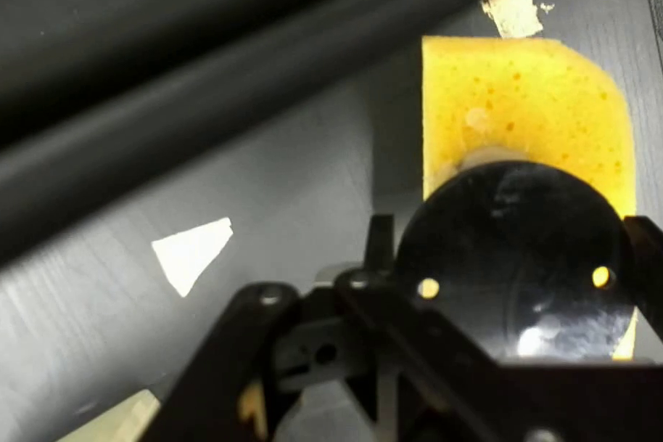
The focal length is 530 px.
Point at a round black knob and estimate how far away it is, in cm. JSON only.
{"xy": [513, 274], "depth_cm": 14.2}
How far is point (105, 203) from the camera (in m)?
0.32
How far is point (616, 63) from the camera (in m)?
0.32
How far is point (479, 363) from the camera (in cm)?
8.7
